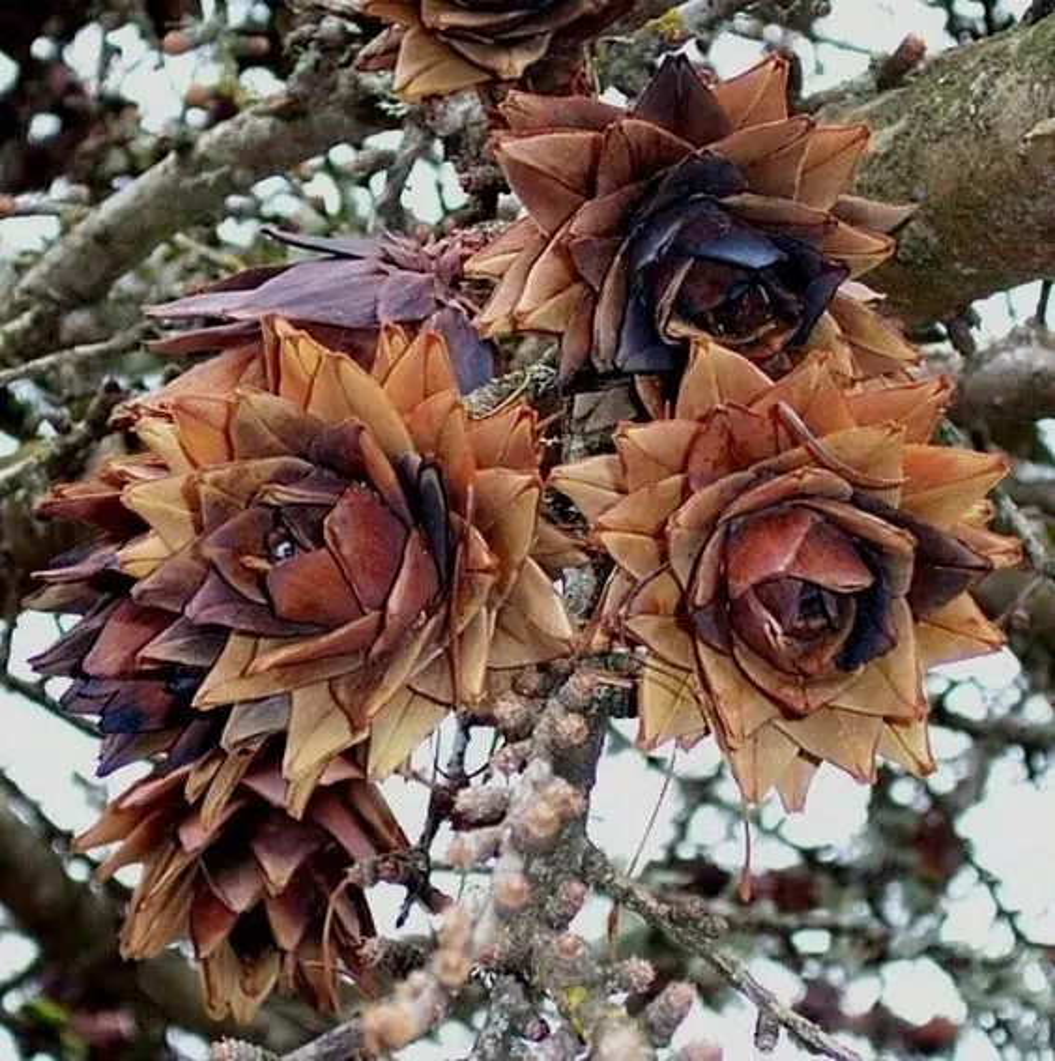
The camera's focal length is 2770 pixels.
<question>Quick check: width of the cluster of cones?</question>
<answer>118 mm</answer>
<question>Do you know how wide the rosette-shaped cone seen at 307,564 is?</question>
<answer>61 mm</answer>
